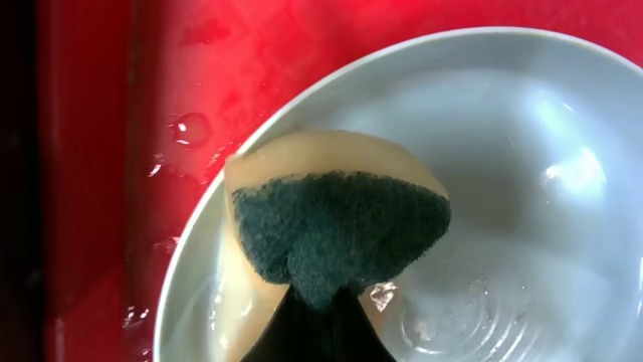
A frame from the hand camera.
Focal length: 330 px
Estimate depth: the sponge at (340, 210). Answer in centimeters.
8.4 cm

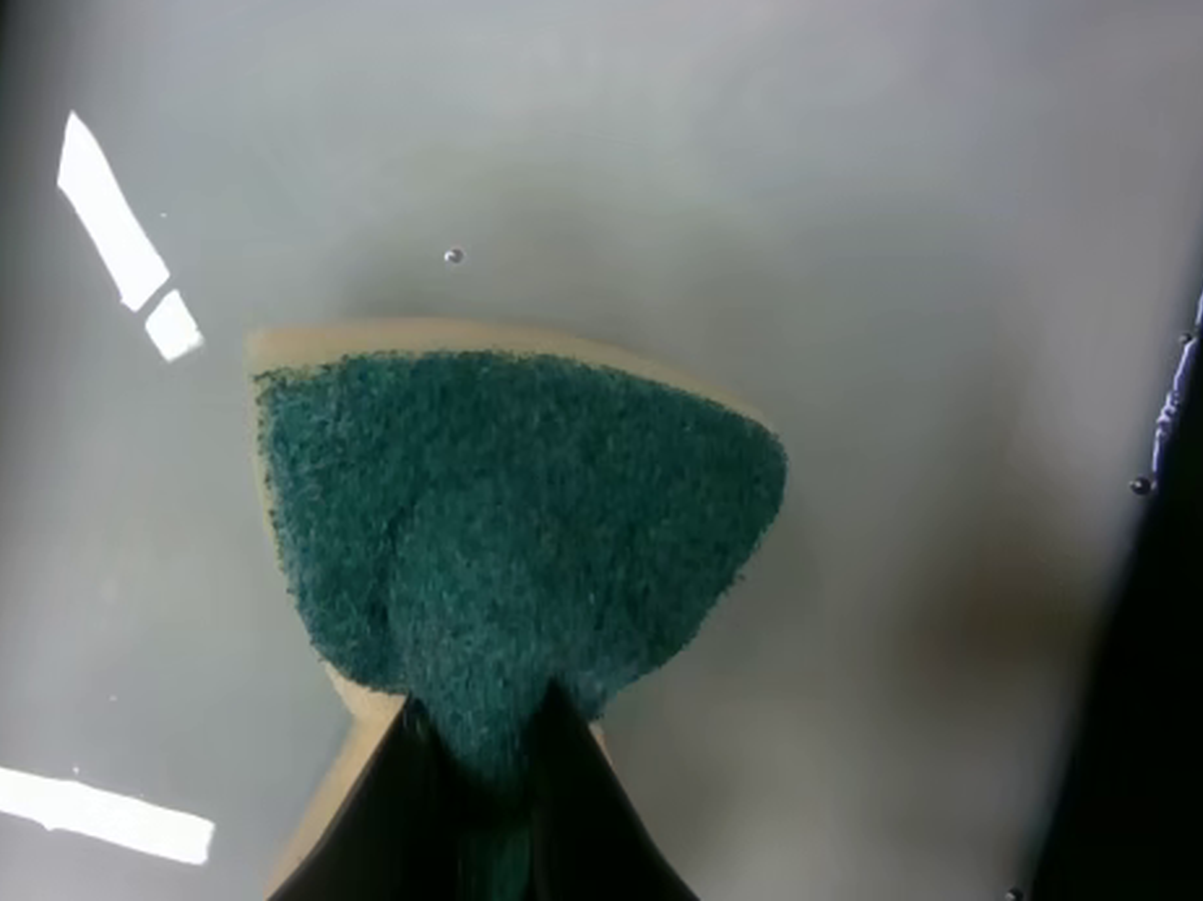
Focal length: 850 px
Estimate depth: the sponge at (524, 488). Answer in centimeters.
9.3 cm

